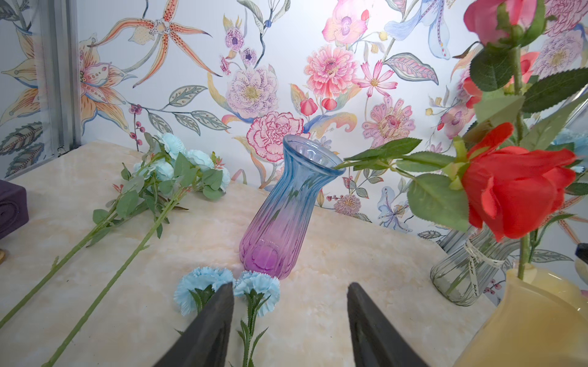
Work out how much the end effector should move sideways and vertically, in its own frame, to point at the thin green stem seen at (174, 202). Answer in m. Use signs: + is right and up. (-0.201, -0.106)
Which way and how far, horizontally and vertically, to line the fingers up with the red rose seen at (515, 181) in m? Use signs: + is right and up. (0.150, 0.024)
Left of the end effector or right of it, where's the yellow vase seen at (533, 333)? right
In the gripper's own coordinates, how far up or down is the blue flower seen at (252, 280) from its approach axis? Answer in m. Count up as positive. -0.152
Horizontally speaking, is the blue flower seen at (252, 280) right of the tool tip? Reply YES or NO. NO
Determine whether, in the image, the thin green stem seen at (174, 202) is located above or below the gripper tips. above
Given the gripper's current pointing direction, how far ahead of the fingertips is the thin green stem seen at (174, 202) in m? 0.239
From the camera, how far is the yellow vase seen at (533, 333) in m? 0.192
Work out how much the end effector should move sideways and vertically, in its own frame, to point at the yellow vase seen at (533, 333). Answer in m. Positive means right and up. (0.226, -0.119)
